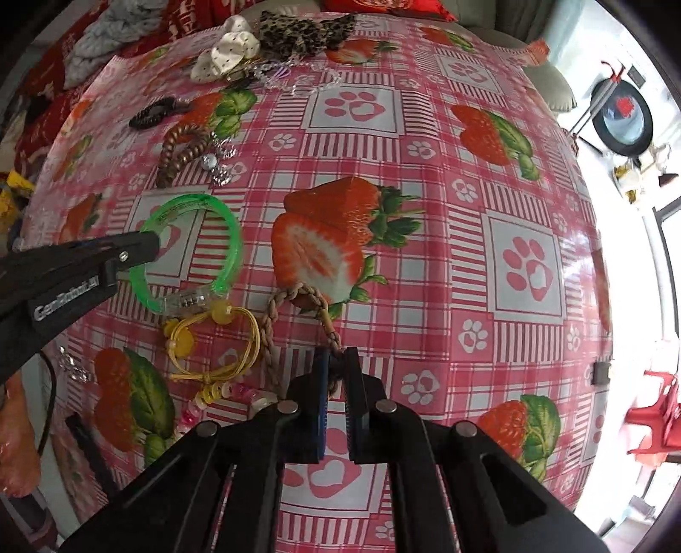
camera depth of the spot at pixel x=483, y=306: 13.3 centimetres
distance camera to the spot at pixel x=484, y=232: 14.3 centimetres
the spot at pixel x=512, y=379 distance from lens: 12.3 centimetres
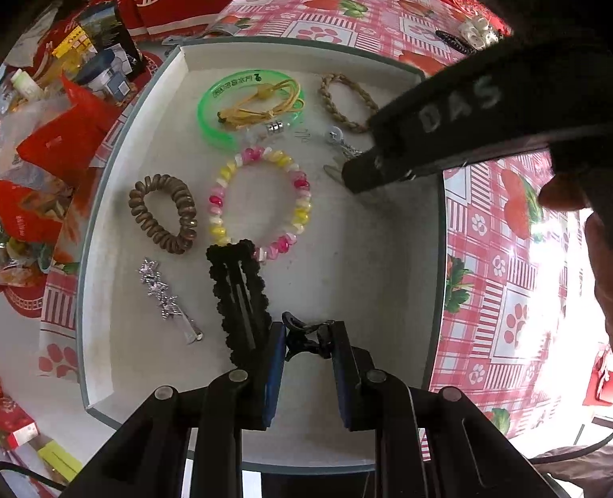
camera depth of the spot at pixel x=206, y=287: 13.6 centimetres
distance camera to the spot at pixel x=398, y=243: 15.3 centimetres
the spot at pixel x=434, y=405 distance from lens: 6.2 centimetres
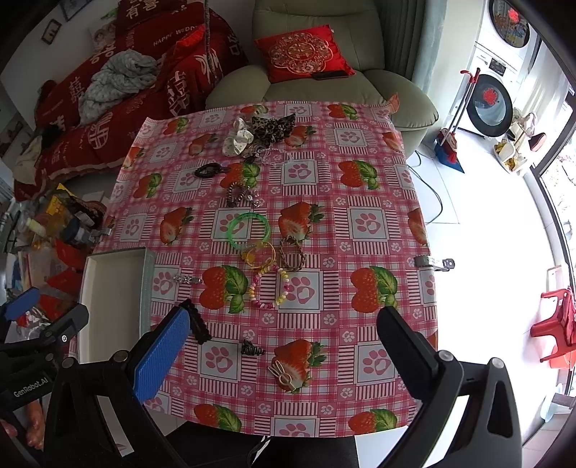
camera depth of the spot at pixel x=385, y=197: 40.8 centimetres
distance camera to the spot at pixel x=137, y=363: 6.3 centimetres
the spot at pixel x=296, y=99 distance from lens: 71.8 centimetres
